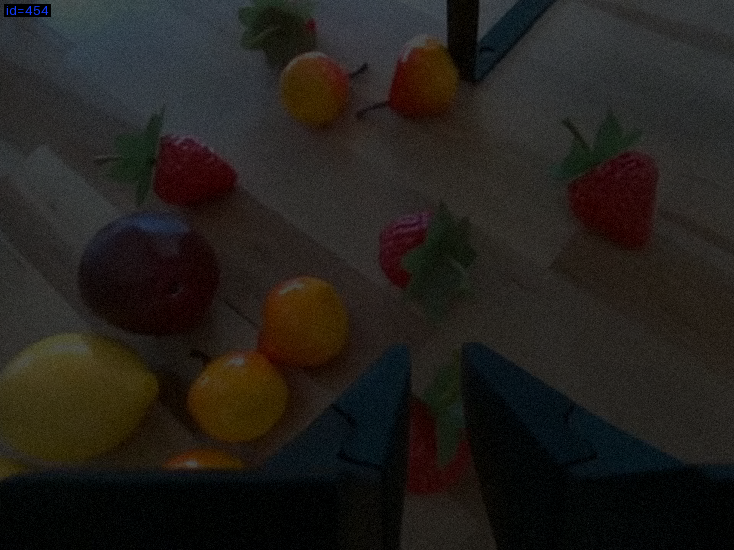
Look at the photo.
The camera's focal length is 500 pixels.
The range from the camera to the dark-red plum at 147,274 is seventeen centimetres.
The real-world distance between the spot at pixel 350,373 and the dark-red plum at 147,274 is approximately eight centimetres.
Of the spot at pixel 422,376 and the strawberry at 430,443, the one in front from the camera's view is the strawberry at 430,443.
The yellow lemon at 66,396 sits sixteen centimetres from the camera.
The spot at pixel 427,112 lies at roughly twenty-two centimetres from the camera.
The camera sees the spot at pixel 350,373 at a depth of eighteen centimetres.
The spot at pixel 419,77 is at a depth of twenty-one centimetres.
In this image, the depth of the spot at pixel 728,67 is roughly twenty-one centimetres.
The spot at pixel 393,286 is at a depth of twenty centimetres.
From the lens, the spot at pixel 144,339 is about twenty-one centimetres away.
